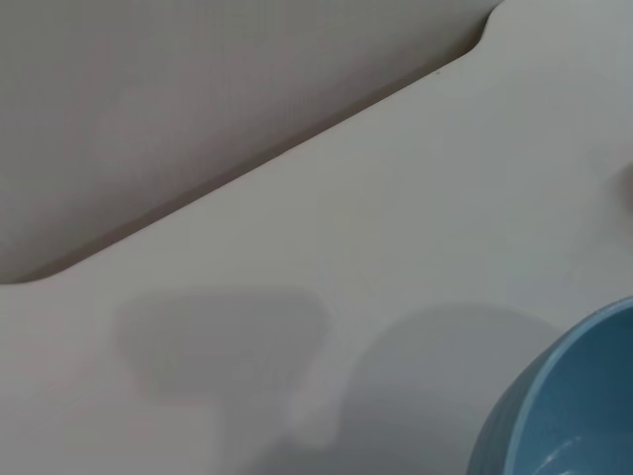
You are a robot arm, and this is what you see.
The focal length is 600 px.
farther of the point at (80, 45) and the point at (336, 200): the point at (336, 200)
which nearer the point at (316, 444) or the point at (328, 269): the point at (316, 444)
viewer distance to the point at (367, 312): 0.31 m
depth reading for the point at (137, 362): 0.29 m
